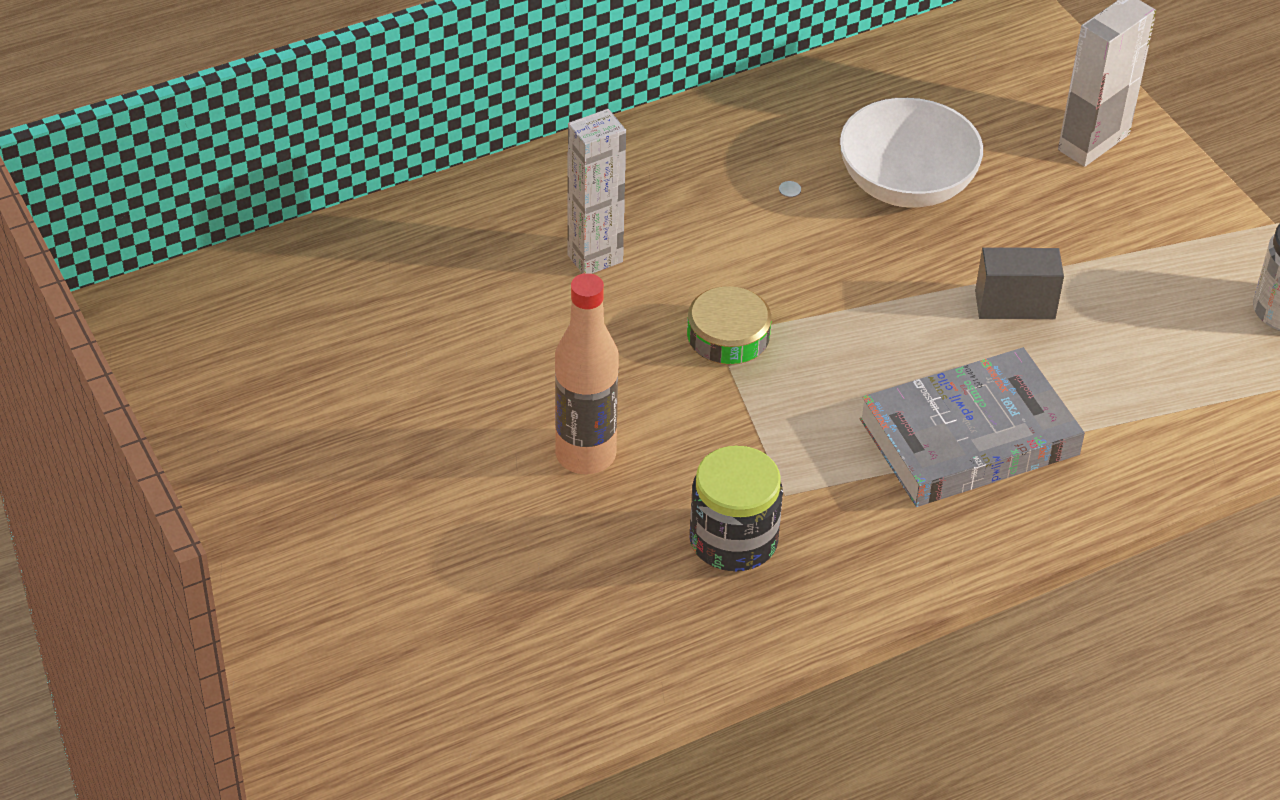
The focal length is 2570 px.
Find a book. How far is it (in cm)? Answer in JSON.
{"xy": [971, 426], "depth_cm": 251.3}
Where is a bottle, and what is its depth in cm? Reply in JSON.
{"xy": [586, 383], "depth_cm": 240.9}
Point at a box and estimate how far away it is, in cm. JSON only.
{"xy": [1106, 79], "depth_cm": 273.5}
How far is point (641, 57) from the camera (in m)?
2.82
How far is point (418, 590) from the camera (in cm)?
240.3
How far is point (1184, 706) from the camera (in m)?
3.49
